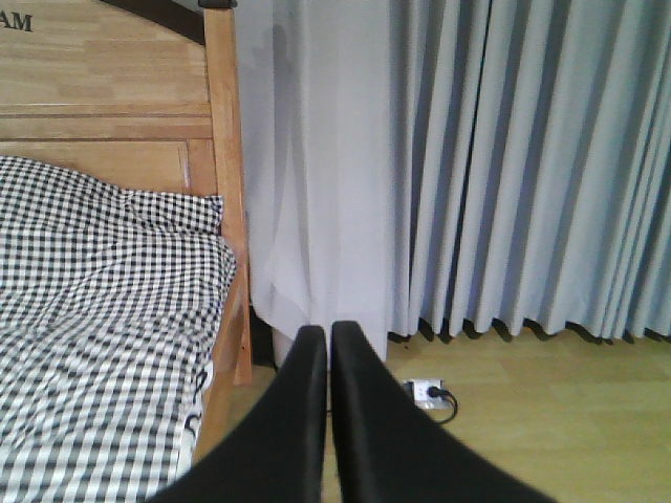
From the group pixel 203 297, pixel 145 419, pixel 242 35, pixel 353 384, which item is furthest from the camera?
pixel 242 35

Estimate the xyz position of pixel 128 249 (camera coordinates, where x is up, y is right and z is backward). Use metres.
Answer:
(-0.045, -0.415, -1.107)

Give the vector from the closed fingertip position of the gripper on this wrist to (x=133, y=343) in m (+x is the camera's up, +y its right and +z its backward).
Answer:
(-0.141, -0.284, -0.660)

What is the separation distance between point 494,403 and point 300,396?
1.557 meters

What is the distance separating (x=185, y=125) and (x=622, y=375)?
4.847ft

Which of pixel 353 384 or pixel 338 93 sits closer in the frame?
pixel 353 384

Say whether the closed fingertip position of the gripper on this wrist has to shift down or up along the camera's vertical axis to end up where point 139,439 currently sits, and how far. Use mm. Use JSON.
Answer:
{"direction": "down", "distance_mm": 218}

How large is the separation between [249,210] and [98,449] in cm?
88.5

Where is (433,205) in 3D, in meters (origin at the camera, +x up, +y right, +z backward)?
(0.069, 0.330, -1.564)

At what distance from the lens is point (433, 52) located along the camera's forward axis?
141.0 cm

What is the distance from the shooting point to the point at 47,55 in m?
1.173

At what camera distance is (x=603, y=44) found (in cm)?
145.9

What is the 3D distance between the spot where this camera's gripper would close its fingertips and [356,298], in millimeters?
1375

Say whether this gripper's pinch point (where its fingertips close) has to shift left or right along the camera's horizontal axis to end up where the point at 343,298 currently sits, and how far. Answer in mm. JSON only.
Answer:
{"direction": "right", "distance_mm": 55}

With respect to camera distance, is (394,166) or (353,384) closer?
(353,384)

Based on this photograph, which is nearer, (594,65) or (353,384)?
(353,384)

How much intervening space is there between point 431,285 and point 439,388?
345 millimetres

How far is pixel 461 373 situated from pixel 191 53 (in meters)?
1.192

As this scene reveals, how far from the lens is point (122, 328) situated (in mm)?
832

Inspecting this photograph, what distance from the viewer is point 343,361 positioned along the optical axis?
9.7 centimetres

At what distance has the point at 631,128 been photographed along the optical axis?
5.053 feet

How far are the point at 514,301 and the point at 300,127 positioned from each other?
933mm

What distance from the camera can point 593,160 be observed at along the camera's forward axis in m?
1.540

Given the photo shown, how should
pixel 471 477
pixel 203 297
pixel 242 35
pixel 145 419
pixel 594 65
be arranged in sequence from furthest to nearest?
pixel 594 65
pixel 242 35
pixel 203 297
pixel 145 419
pixel 471 477

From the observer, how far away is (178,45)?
3.897 ft

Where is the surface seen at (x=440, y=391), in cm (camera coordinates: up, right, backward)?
(-46.5, 33.3, -148.9)

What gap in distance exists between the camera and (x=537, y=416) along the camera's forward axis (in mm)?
1445
